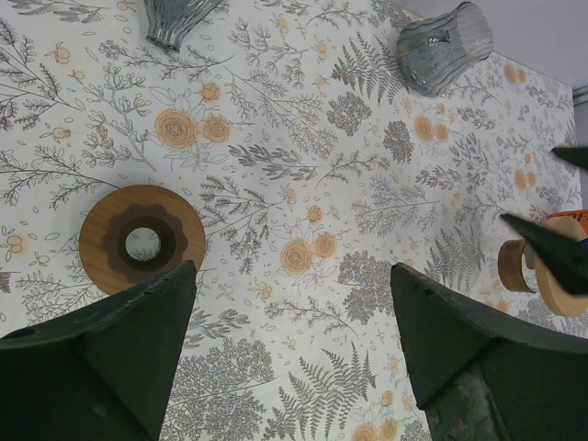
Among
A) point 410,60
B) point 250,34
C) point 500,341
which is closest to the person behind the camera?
point 500,341

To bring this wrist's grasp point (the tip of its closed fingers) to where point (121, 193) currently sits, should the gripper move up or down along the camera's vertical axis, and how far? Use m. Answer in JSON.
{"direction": "up", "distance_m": 0.044}

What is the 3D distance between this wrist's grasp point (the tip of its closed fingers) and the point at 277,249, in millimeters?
241

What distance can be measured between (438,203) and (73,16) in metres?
0.487

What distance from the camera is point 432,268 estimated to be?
1.678 feet

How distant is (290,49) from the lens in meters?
0.421

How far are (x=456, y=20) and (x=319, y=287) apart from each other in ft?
1.200

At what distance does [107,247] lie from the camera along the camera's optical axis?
28.3 centimetres

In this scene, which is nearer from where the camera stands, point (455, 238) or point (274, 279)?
point (274, 279)

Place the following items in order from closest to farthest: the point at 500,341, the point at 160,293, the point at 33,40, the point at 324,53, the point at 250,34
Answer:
the point at 500,341 → the point at 160,293 → the point at 33,40 → the point at 250,34 → the point at 324,53

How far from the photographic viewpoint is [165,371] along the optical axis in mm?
117

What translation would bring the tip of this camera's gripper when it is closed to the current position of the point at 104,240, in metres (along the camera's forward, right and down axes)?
(0.133, -0.150, -0.006)

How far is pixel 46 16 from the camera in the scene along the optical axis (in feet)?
0.980

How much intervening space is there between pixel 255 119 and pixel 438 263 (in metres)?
0.330

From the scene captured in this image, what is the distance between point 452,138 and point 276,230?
1.144 ft

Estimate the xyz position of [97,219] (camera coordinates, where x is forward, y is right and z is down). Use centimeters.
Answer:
(28.1, -15.6, -0.4)

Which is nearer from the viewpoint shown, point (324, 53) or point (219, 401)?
point (219, 401)

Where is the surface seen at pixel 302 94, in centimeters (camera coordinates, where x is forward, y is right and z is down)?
(42.4, 0.9, -15.4)

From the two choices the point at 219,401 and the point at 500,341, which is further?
the point at 219,401

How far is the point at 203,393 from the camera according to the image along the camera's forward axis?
0.337 m

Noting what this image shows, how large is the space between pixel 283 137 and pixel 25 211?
0.827ft

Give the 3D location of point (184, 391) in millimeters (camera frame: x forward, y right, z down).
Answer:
(328, -103, 155)

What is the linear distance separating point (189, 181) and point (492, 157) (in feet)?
1.714

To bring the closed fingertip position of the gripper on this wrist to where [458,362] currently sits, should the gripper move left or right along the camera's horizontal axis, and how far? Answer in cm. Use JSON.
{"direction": "right", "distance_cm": 4.2}

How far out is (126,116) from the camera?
32.4cm

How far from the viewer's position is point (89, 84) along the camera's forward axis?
1.019 feet

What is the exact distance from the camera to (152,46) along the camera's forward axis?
34.1 cm
